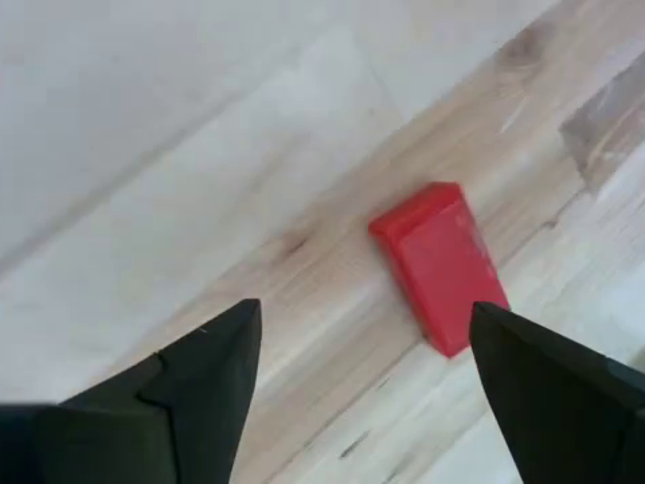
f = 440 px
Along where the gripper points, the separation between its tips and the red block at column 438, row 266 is 5.4 cm.
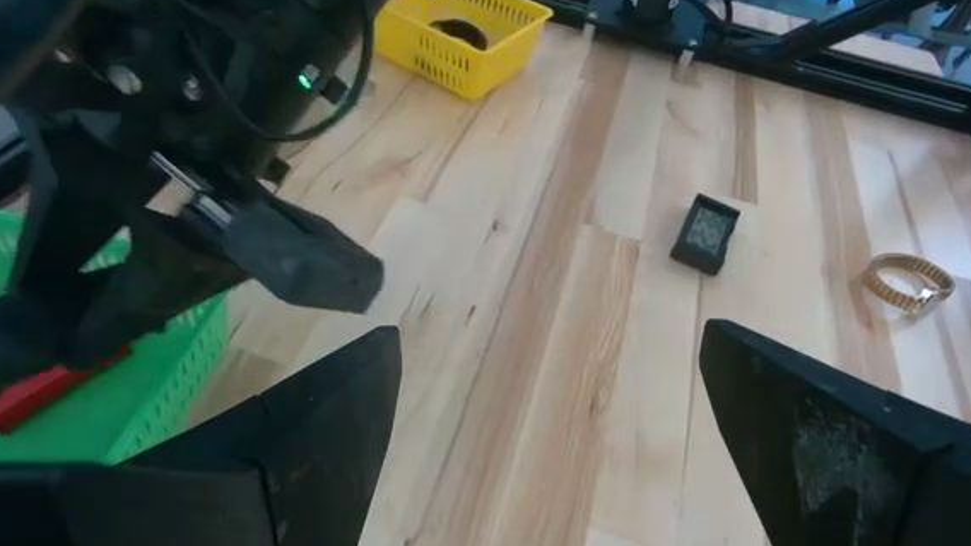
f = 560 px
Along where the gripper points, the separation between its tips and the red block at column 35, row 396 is 12.3 cm.
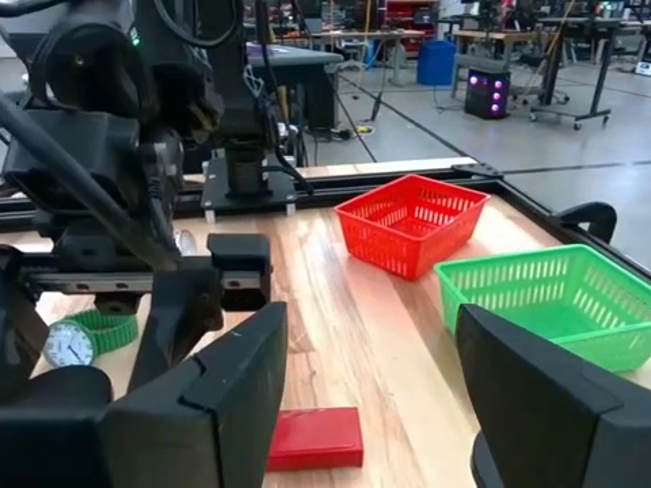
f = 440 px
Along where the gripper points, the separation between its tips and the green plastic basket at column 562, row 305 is 26.7 cm.
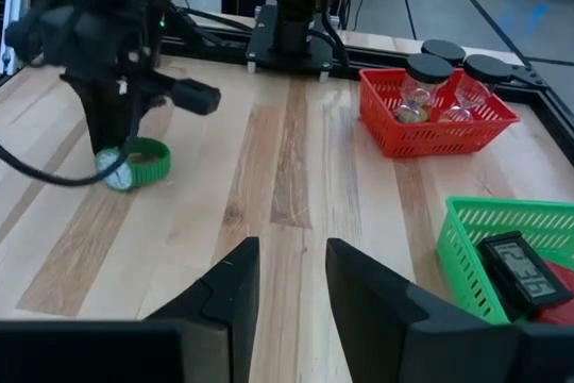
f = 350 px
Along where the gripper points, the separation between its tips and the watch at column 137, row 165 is 21.7 cm.
